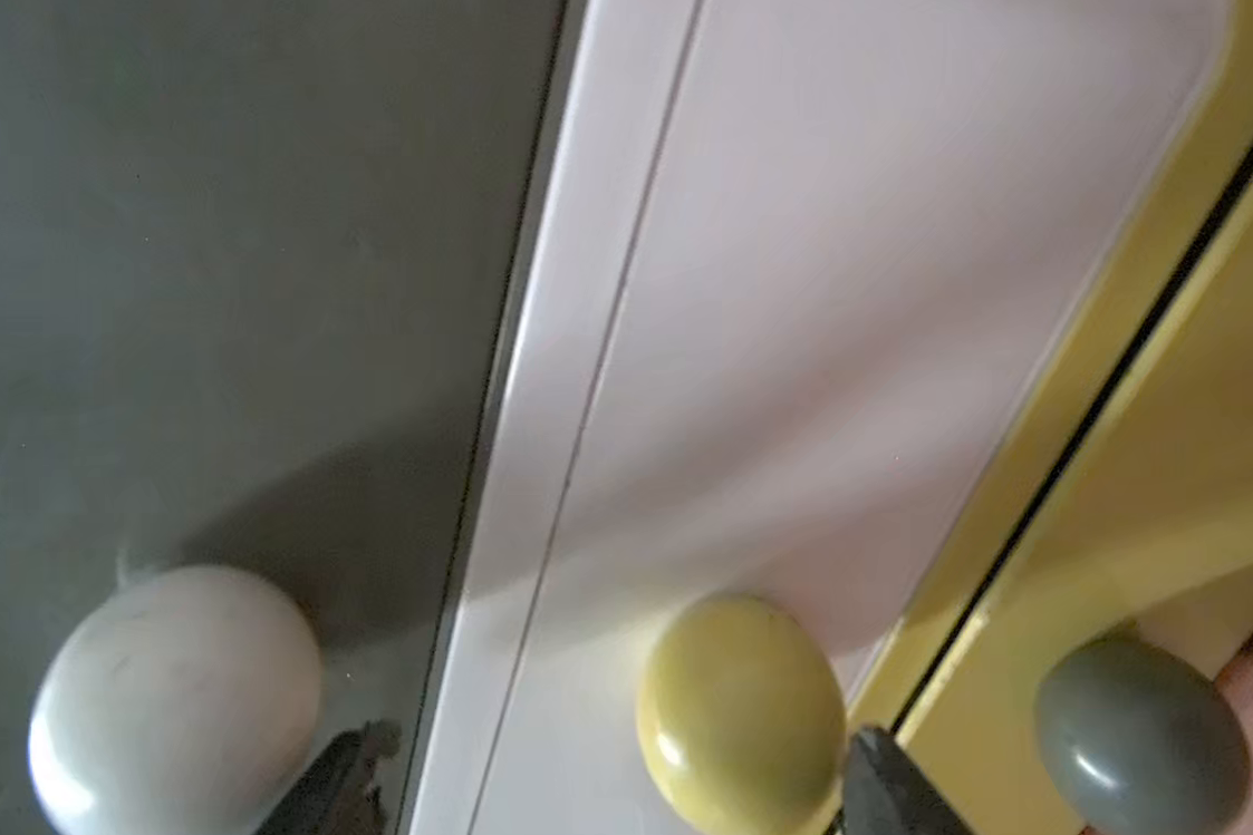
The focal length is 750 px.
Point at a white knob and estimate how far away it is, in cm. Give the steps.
Pixel: (171, 712)
Endpoints: (74, 631), (278, 802)
Apparent span = √((278 − 74)² + (802 − 631)²) = 266 px
Physical span ≈ 2.6 cm
Distance from the camera = focal length × physical span / apparent span = 750 × 2.6 / 266 = 7.3 cm
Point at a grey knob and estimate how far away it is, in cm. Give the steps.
Pixel: (1139, 740)
Endpoints: (1066, 801), (1220, 692)
Apparent span = √((1220 − 1066)² + (801 − 692)²) = 189 px
Physical span ≈ 2.7 cm
Distance from the camera = focal length × physical span / apparent span = 750 × 2.7 / 189 = 10.7 cm
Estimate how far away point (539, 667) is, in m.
0.097
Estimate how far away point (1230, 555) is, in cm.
11.4
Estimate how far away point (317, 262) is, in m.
0.069
